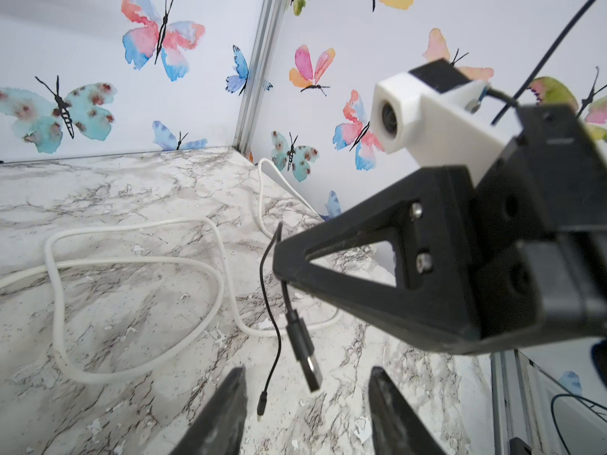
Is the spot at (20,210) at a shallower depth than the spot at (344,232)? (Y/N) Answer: N.
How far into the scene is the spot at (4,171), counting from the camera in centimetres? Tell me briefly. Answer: Close to 33.8 cm.
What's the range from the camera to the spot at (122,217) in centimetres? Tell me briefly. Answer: Roughly 35.7 cm from the viewpoint.
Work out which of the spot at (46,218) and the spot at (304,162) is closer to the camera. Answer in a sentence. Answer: The spot at (46,218) is nearer.
